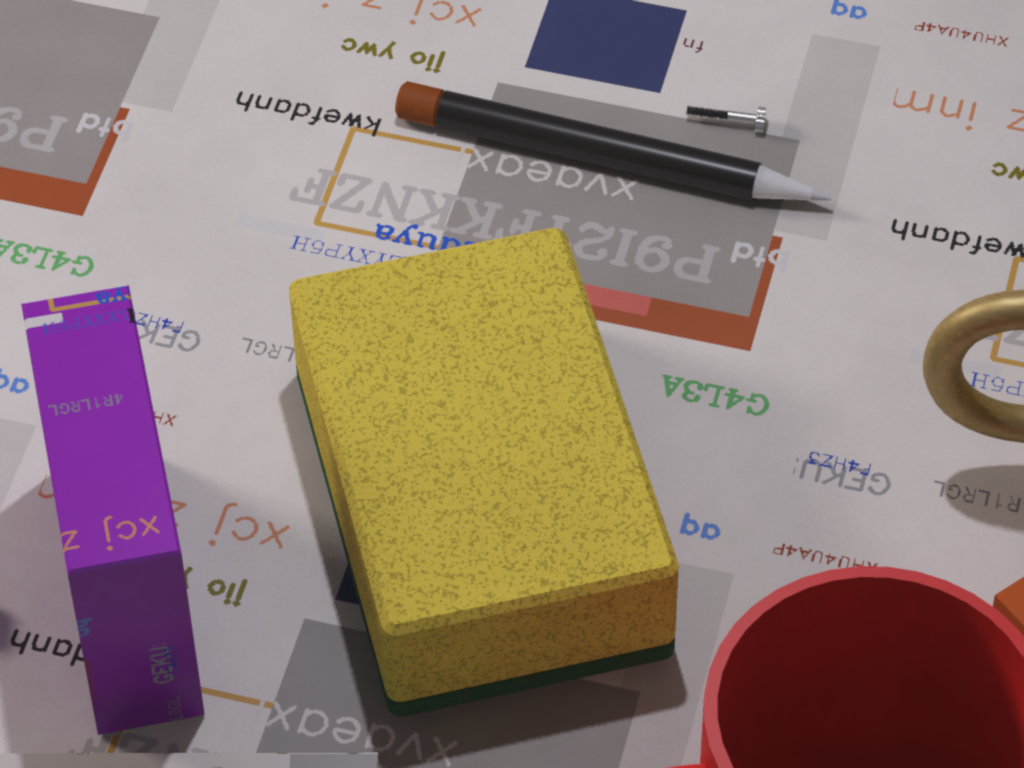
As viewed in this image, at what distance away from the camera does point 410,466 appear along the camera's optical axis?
89.9cm

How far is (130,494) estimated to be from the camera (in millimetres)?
855

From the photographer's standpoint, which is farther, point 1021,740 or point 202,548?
point 202,548

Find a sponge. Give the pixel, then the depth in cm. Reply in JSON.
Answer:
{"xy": [482, 472], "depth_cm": 89.8}

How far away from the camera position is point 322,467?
945 millimetres

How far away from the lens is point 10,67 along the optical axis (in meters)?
1.036

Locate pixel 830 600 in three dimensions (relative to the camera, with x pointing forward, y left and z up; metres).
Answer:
(0.825, -0.073, -0.049)

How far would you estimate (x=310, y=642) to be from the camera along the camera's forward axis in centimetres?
91.5

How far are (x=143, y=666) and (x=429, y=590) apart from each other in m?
0.072

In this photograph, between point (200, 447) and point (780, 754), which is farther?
point (200, 447)

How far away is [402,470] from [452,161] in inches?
5.57

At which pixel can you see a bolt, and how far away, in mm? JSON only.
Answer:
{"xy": [732, 115], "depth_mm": 1015}

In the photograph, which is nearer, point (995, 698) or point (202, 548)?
point (995, 698)

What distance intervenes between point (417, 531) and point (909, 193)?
198 millimetres

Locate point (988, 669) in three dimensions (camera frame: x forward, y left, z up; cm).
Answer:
(82.6, -10.9, -6.5)

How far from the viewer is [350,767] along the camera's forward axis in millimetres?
881

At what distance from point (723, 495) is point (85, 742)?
0.581 feet

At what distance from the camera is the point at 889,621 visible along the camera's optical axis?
833 millimetres

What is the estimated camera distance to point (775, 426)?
0.955m
